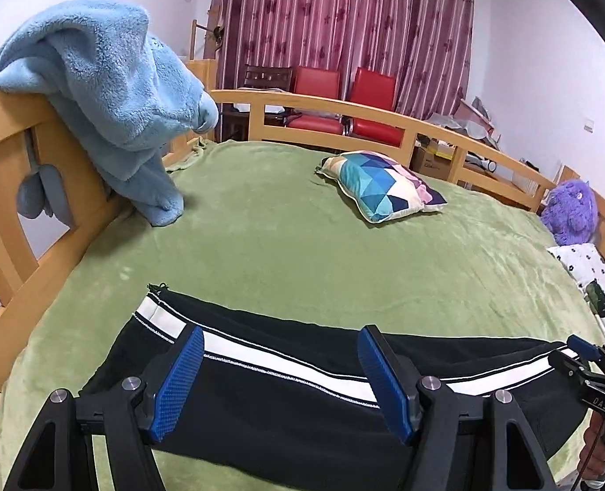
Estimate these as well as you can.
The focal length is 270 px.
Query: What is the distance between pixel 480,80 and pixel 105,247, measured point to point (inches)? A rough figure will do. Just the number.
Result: 123
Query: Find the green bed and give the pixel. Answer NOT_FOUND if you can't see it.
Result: 307,252
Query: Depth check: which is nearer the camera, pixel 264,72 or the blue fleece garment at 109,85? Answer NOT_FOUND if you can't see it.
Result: blue fleece garment at 109,85
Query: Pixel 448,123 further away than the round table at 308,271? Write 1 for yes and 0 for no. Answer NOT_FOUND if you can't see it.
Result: NOT_FOUND
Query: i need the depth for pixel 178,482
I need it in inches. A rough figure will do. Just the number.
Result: 7
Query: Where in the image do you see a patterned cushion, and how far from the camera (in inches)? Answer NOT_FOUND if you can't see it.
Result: 382,191, 29 in
